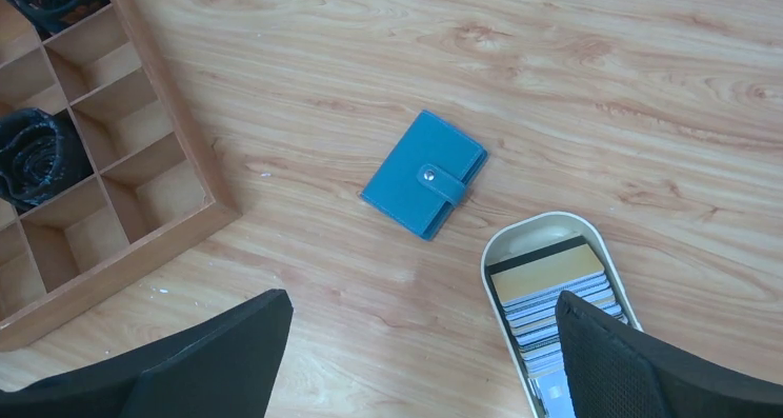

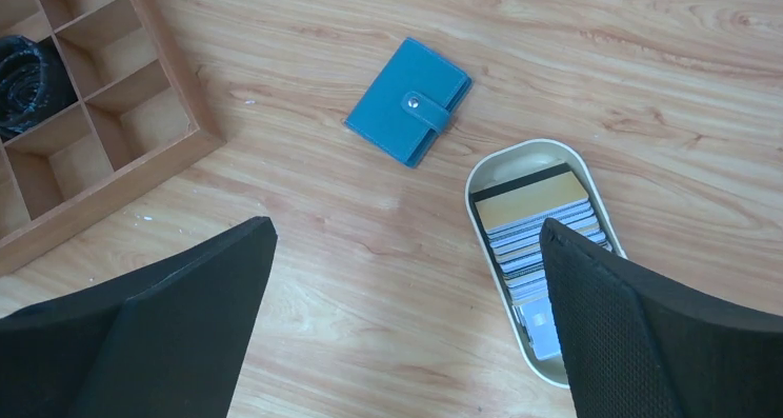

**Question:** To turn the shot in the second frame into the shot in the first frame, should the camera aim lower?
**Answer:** no

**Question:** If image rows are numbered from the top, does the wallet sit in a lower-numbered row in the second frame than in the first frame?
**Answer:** yes

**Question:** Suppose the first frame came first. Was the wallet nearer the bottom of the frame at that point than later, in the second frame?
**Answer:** yes

